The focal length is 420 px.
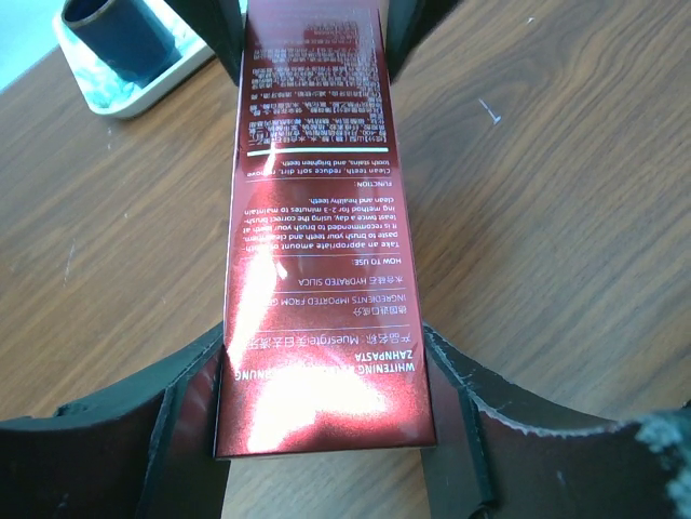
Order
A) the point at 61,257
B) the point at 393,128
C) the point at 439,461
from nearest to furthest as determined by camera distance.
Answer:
the point at 439,461, the point at 393,128, the point at 61,257

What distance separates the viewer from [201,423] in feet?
0.330

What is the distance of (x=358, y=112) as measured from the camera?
0.479 feet

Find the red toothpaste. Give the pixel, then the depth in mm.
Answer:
[313,216], 129 mm

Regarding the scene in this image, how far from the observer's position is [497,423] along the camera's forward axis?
6.8 cm

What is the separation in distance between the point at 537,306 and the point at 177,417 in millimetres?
174

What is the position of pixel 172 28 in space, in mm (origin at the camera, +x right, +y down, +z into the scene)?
(-191, -248, 441)

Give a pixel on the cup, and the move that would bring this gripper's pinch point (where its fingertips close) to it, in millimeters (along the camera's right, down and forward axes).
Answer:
[113, 32], offset (-187, -212, 191)

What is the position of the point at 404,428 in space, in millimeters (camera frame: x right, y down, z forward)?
(13, 42, 106)

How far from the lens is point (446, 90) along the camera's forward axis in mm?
286

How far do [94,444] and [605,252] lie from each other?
0.723 feet

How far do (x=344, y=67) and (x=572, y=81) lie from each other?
0.176 m

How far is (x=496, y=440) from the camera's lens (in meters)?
0.068

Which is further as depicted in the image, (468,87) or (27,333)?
(27,333)

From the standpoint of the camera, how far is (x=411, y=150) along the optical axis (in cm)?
27.3

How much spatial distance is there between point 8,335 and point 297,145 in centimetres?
32.2

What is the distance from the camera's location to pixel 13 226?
38.5 cm

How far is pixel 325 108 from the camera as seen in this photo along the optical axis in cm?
14.6

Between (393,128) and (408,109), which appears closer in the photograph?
(393,128)
